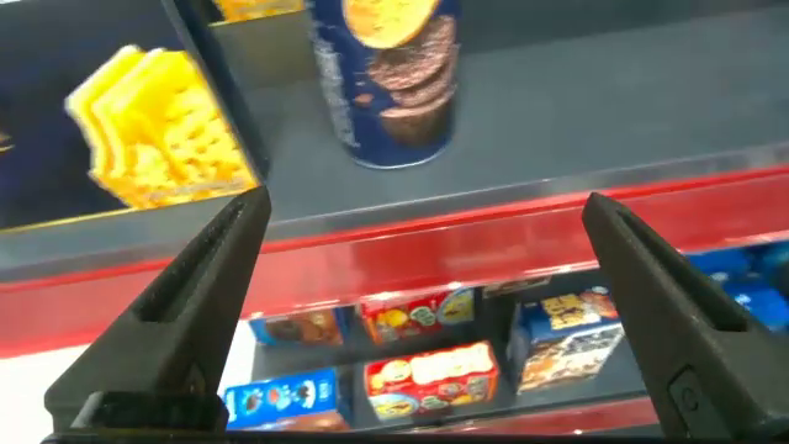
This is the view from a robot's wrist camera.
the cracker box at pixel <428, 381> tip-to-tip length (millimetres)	146
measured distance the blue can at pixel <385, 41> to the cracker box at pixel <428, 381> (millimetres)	377
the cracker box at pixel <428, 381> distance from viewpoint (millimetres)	444
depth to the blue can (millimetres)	159
